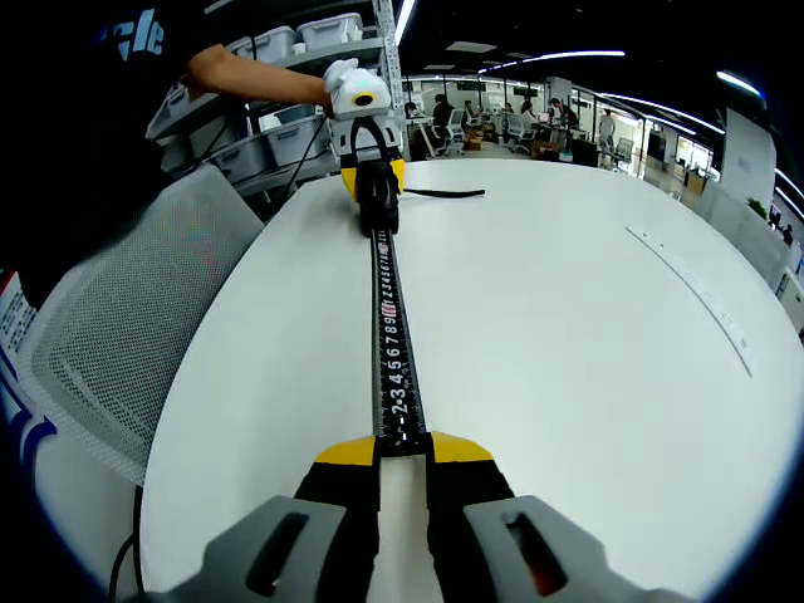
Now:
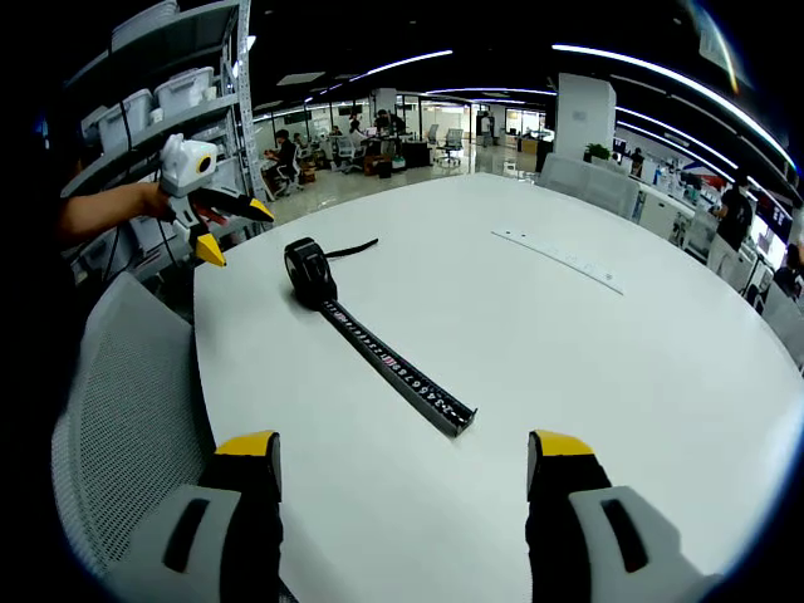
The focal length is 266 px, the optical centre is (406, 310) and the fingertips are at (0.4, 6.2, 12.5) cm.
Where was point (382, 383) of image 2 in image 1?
[368, 330]
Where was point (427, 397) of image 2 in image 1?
[390, 377]
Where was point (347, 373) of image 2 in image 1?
[343, 308]
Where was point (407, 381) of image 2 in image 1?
[385, 343]
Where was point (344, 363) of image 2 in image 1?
[349, 297]
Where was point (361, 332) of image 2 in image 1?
[389, 269]
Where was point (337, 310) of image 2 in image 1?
[385, 242]
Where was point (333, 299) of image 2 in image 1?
[390, 232]
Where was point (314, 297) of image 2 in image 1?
[370, 222]
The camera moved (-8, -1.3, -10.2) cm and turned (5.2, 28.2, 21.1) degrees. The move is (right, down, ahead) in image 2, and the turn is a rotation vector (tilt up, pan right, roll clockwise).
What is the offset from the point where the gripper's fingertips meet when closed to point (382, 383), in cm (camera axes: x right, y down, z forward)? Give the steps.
Same point in image 1: (368, 330)
Lens distortion: small
With the camera's turn undone = (368, 330) rotated by (-5.2, -28.2, -21.1) degrees = (231, 405)
Disparity in x = 231 - 382 = -151 px
Pixels from centre = 231 - 406 = -175 px
Depth = (focal length * move right - pixels from centre * move ahead) / disparity = (266 * (-8) - (-175) * (-10.2)) / (-151) = (-2128 - 1785) / (-151) = -3913 / (-151) = 25.9 cm
Right of the camera ≈ -2.4 cm
Down from the camera ≈ 7.3 cm
Offset = (right, down, depth) - fingertips = (-2.4, 7.3, 25.9) - (0.4, 6.2, 12.5) = (-2.8, 1.1, 13.4) cm
Would closing now pinch that exact spot? no
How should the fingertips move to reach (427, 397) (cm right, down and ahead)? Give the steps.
Same point in image 1: (390, 377)
Lens distortion: small
With the camera's turn undone = (390, 377) rotated by (-5.2, -28.2, -21.1) degrees = (280, 443)
Disparity in x = 280 - 427 = -147 px
Pixels from centre = 280 - 406 = -126 px
Depth = (focal length * move right - pixels from centre * move ahead) / disparity = (266 * (-8) - (-126) * (-10.2)) / (-147) = (-2128 - 1285.2) / (-147) = -3413.2 / (-147) = 23.2 cm
Right of the camera ≈ 1.9 cm
Down from the camera ≈ 7.9 cm
Offset = (right, down, depth) - fingertips = (1.9, 7.9, 23.2) - (0.4, 6.2, 12.5) = (1.5, 1.7, 10.7) cm
Would closing now pinch that exact spot? no
